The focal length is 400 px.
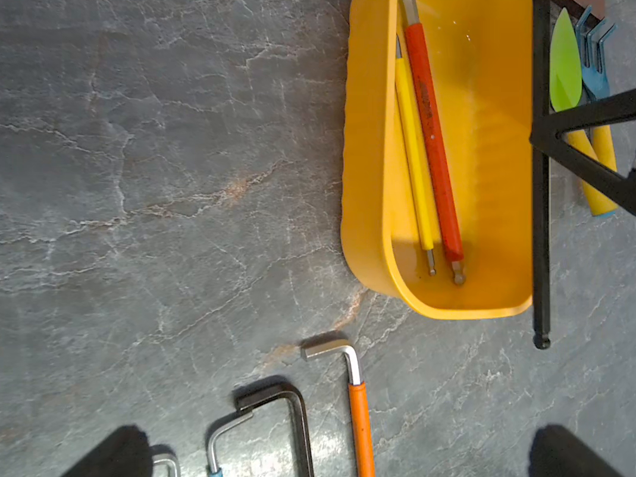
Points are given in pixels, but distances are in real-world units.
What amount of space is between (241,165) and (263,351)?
10.7 cm

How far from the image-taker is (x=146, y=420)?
0.712ft

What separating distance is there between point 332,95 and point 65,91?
0.158 m

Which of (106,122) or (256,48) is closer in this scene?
(106,122)

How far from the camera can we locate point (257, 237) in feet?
0.818

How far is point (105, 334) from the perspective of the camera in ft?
0.683

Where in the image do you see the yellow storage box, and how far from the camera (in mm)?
[366,145], 241 mm

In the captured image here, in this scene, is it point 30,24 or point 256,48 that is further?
point 256,48

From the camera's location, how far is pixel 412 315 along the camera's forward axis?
1.024ft

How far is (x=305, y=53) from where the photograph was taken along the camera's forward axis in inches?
10.58

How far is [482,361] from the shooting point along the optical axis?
1.158 feet

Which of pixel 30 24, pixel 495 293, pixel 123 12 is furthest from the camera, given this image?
pixel 495 293

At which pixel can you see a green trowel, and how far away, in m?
(564, 60), 0.419 m

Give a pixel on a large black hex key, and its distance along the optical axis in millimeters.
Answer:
[542,213], 234 millimeters

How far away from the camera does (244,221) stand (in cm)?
24.6

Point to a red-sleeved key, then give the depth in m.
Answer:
[435,145], 0.306 m

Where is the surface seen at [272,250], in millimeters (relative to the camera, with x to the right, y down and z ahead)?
(-28, 7, 254)

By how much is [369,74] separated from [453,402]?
25.2 cm

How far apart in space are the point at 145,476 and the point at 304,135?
0.201m

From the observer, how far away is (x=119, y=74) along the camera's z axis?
21.2 cm

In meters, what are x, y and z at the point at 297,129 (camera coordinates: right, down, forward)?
(-0.013, -0.068, 0.265)
